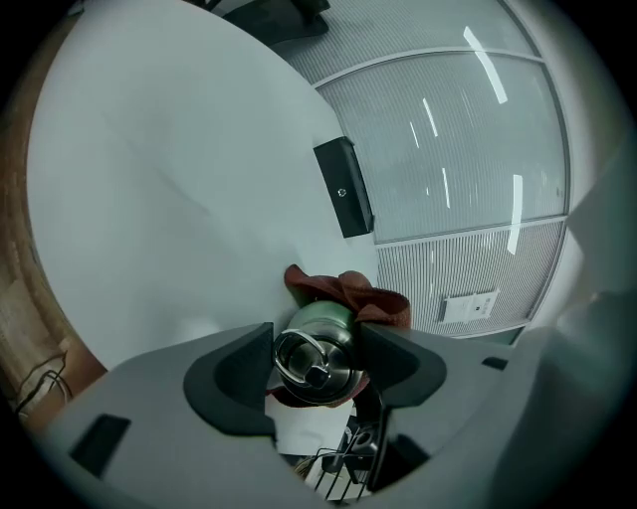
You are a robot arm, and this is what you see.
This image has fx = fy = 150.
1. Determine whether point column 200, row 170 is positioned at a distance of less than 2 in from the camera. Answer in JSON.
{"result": false}
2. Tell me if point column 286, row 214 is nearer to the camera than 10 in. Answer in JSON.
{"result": true}
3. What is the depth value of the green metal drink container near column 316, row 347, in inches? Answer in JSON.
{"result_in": 2.8}
